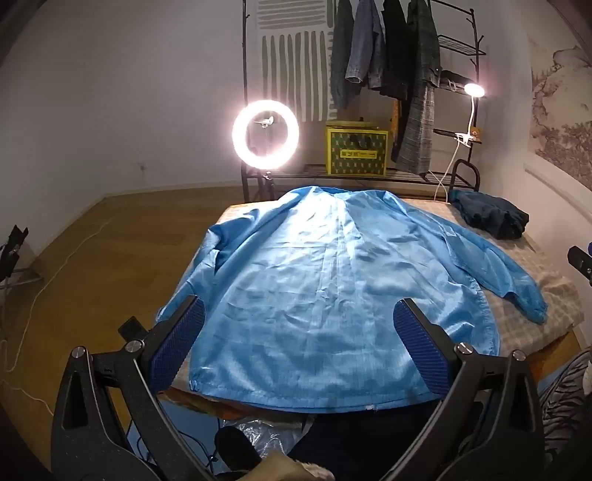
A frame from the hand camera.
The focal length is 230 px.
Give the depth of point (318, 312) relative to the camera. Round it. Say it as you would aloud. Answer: forty centimetres
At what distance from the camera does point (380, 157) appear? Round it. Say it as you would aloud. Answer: one hundred fourteen centimetres
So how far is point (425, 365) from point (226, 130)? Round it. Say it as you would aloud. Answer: one hundred seventy-three centimetres
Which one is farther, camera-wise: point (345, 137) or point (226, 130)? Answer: point (226, 130)
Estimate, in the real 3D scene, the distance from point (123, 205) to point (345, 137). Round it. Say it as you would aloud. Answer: one hundred eighty-eight centimetres
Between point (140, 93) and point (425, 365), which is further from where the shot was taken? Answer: point (140, 93)
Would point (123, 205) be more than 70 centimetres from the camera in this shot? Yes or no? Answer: yes
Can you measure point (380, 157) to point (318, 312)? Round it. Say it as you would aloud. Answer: one hundred two centimetres
